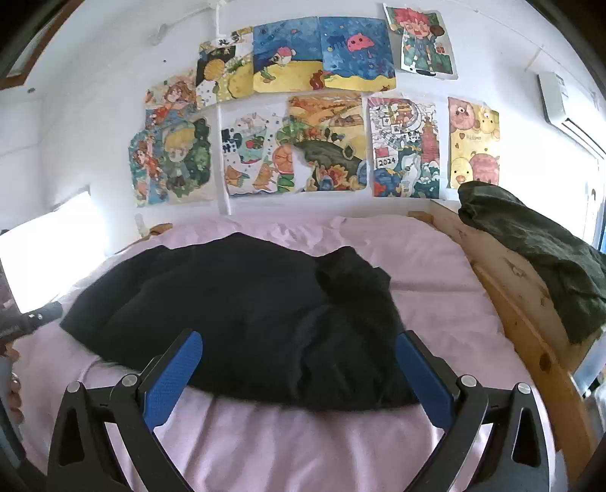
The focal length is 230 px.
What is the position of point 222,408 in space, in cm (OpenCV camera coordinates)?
(-8.5, 15.7, 20.1)

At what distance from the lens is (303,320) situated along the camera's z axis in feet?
0.756

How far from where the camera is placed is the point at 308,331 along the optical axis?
0.219 m

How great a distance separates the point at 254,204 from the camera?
84.0 centimetres

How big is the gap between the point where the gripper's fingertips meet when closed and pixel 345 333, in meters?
0.103

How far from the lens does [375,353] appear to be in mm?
194

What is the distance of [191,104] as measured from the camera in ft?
2.233

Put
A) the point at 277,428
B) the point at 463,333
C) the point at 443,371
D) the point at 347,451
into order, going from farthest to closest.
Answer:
the point at 463,333 → the point at 277,428 → the point at 347,451 → the point at 443,371

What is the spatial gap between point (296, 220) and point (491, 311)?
61.3 cm

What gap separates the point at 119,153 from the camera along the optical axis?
80.1 cm

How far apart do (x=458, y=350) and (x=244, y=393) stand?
0.263 metres

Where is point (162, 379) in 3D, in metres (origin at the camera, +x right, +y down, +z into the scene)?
(-0.052, 0.044, 0.068)

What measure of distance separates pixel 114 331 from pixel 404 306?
42.6 cm

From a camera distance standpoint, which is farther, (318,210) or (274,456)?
(318,210)

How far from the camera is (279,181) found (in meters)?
0.794

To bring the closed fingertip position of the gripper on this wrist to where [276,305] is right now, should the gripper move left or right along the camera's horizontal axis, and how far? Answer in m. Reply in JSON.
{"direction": "left", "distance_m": 0.028}

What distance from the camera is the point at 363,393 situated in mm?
172

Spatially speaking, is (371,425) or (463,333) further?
(463,333)

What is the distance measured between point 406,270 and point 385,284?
0.610 ft

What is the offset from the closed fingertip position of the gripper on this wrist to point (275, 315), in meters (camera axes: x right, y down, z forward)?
(-0.027, 0.018, 0.101)

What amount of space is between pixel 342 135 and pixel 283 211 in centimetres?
35.0

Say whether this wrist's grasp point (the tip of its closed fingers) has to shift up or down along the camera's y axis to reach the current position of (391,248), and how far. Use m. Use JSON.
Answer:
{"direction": "up", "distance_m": 0.066}

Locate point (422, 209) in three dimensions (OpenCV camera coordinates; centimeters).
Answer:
(43.9, -18.8, 75.2)

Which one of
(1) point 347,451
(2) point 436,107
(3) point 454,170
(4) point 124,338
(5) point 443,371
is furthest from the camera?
(3) point 454,170

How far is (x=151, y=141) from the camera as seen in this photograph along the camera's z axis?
76.5 cm

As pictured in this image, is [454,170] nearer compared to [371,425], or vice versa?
[371,425]

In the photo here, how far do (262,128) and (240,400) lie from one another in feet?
2.629
